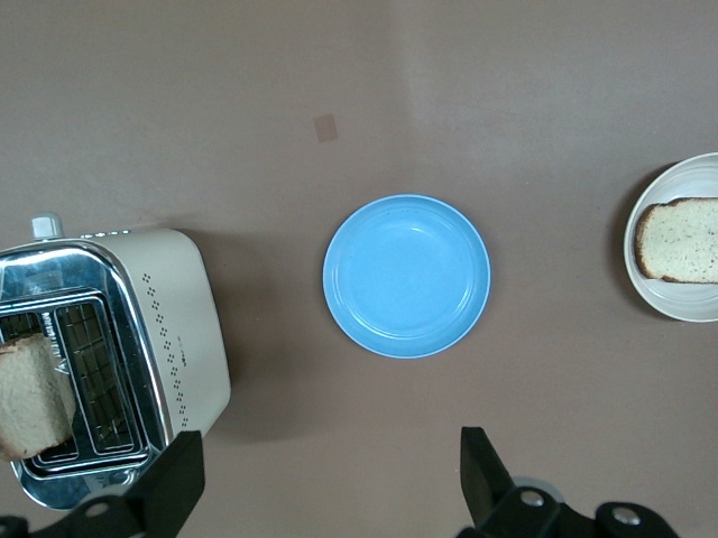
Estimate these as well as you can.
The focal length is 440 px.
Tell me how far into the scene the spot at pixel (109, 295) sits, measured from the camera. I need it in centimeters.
~36.5 cm
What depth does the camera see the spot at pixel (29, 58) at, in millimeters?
~509 mm
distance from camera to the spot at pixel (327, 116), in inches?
~20.1 in
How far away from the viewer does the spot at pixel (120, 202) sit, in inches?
~21.0 in
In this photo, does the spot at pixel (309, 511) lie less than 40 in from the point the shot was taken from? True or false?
true
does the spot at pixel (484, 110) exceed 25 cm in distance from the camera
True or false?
true
